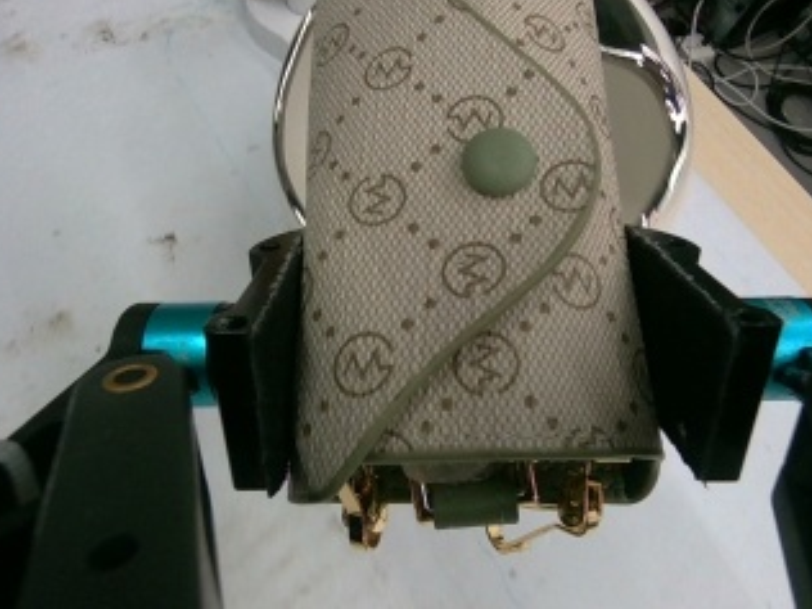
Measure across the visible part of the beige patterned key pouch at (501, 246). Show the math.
Real span: about 5.4 cm
Edges: (307, 246), (623, 246)
Span in pixels = 623 - 307 = 316 px
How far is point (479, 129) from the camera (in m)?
0.097
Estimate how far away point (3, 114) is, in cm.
24.2
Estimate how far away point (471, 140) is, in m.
0.094
